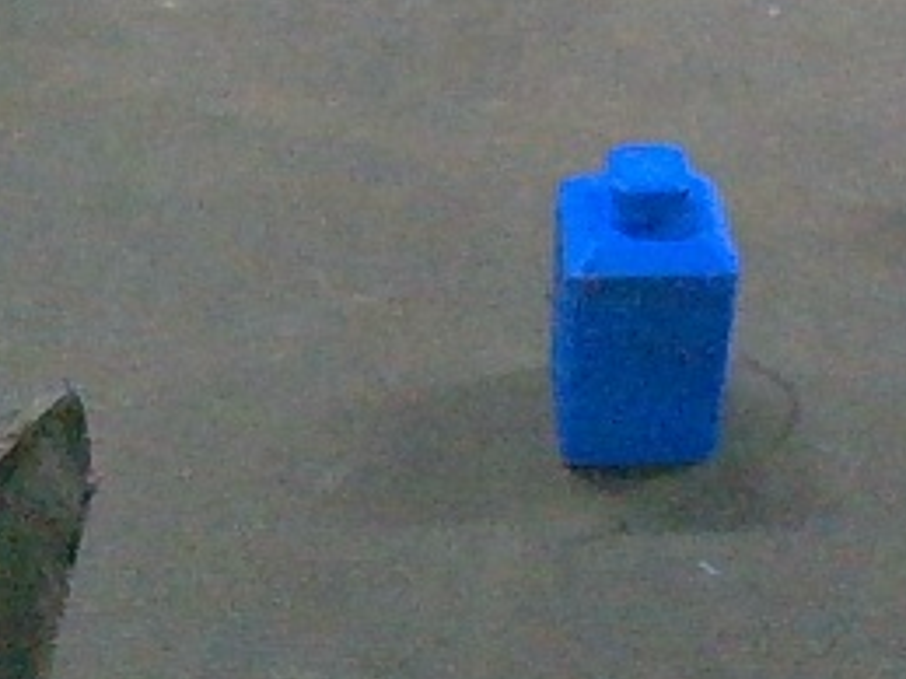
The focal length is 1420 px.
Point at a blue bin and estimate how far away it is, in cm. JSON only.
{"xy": [641, 232], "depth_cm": 38.3}
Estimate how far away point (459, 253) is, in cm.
49.8
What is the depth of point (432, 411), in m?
0.427
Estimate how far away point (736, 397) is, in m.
0.436
